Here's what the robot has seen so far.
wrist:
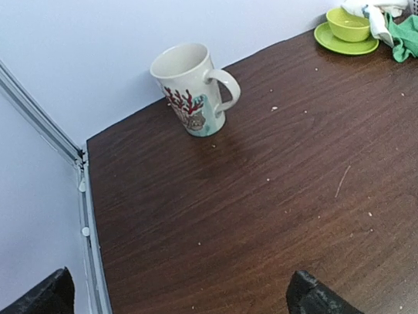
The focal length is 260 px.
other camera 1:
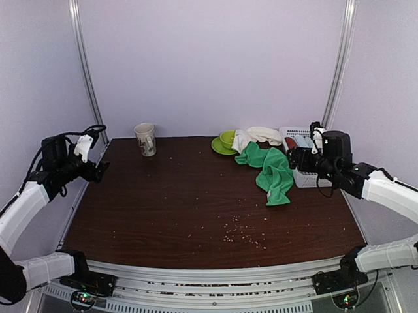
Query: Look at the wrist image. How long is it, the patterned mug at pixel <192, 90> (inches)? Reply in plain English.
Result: Measured along its longest side, the patterned mug at pixel <192, 90> is about 6.1 in.
